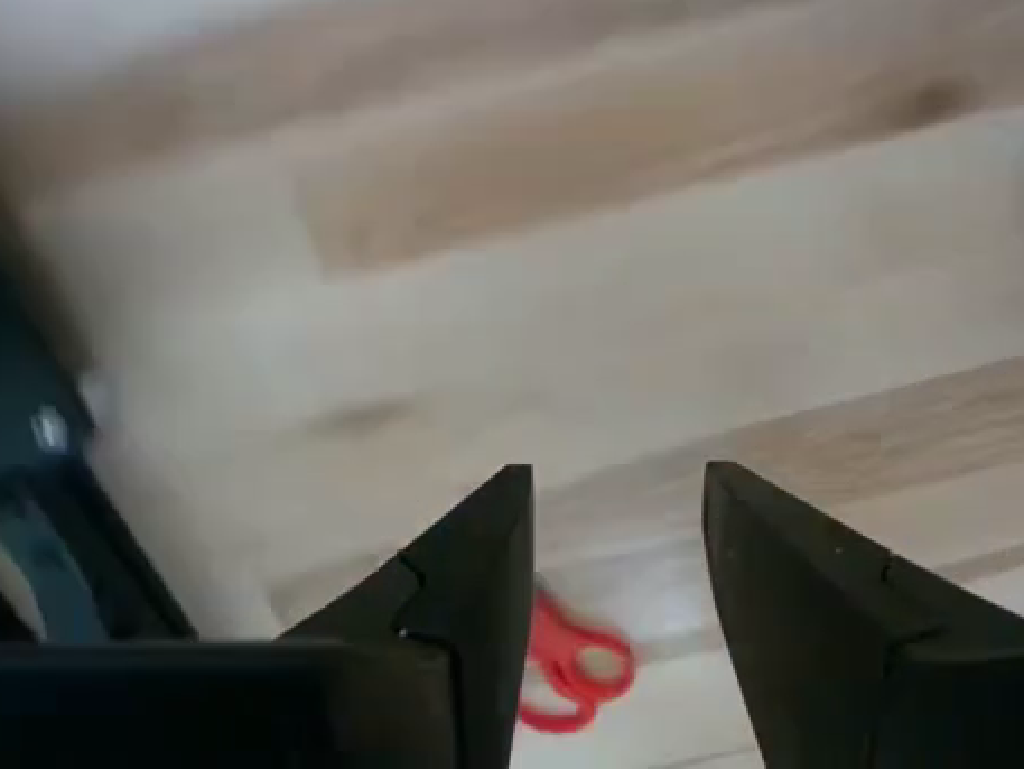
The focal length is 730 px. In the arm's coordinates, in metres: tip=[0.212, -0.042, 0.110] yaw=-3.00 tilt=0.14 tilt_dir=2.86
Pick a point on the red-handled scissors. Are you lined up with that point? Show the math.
Red-handled scissors: pixel (561, 637)
Going straight down, the gripper lands at: (543, 274)
Gap right in the picture: about 0.006 m
Gap up in the picture: about -0.153 m
Picture right, in the arm's axes = (cos(yaw), sin(yaw)) = (cos(-3.00), sin(-3.00)) = (-0.990, -0.141)
Picture up, in the arm's axes = (-sin(yaw), cos(yaw)) = (0.141, -0.990)
Move = gap right * picture right + gap up * picture up = 0.006 * (-0.990, -0.141) + (-0.153) * (0.141, -0.990) = (-0.028, 0.151) m
Goal = tip + move = (0.212, -0.042) + (-0.028, 0.151) = (0.184, 0.109) m
Length of the move = sqrt((-0.028)^2 + 0.151^2) = 0.154 m
Lined up (within 0.02 m)? 0.154 >= 0.02, so no
